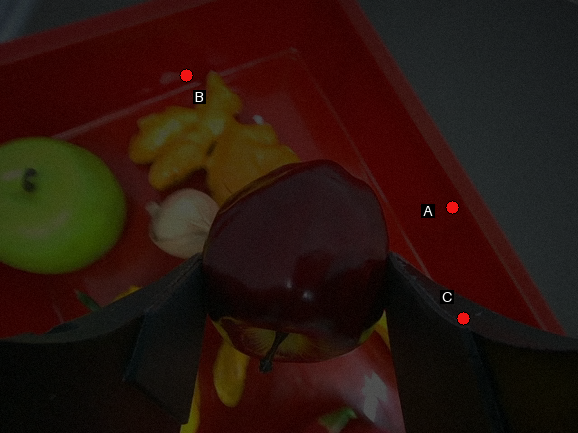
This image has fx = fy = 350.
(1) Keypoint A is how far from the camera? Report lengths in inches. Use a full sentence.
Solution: Relative to the camera, keypoint A sits at a depth of 9.3 inches.
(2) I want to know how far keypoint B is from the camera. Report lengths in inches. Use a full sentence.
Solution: The range from the camera to keypoint B is 10.9 inches.
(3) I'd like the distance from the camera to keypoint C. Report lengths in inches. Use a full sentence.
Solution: The depth of keypoint C is 3.2 inches.
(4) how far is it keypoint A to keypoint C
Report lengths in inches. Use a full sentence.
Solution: The Euclidean distance from keypoint A to keypoint C measures 6.8 inches.
